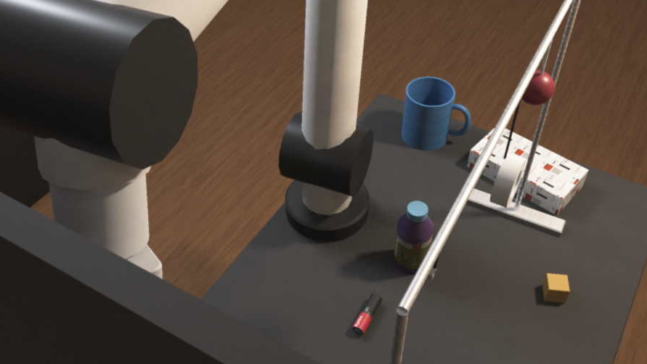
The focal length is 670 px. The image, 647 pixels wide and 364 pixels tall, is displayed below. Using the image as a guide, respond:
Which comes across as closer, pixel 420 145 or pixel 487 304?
pixel 487 304

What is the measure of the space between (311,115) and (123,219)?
495 mm

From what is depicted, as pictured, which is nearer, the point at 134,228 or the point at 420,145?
the point at 134,228

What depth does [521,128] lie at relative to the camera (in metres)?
2.586

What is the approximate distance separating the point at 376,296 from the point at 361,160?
8.01 inches

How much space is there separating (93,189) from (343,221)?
624 millimetres

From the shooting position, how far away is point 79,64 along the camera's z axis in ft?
1.371

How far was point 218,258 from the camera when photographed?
2153 millimetres

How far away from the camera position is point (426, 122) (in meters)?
1.188

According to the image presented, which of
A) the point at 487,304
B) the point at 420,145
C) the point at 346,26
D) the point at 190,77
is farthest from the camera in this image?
the point at 420,145

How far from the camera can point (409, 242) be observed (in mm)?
985

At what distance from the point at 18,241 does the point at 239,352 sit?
4.96 inches

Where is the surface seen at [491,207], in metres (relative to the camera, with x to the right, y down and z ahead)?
(0.280, 0.042, 1.121)

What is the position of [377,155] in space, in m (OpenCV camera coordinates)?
(0.100, -0.049, 1.228)

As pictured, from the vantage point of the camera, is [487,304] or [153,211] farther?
[153,211]

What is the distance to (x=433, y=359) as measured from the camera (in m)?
0.935

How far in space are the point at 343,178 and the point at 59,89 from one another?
23.53 inches

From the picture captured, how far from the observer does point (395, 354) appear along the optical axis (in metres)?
0.498

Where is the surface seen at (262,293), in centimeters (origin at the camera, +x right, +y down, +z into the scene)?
(-9.2, 16.8, 101.6)

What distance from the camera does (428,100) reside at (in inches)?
49.55

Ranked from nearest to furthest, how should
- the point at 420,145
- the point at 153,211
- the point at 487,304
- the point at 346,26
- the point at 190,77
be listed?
the point at 190,77 → the point at 346,26 → the point at 487,304 → the point at 420,145 → the point at 153,211

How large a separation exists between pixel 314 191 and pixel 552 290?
1.261 feet

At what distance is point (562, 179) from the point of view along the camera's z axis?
3.689ft
